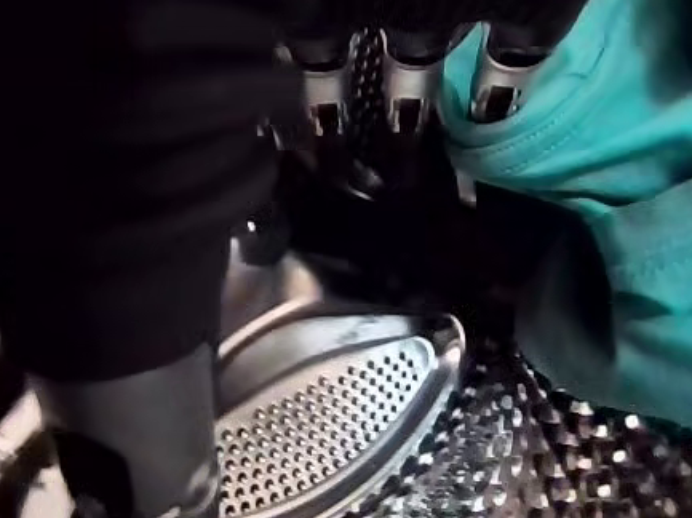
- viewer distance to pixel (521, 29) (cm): 10
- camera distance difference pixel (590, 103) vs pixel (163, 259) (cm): 7
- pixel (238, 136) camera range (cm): 6
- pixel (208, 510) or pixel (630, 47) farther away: pixel (630, 47)
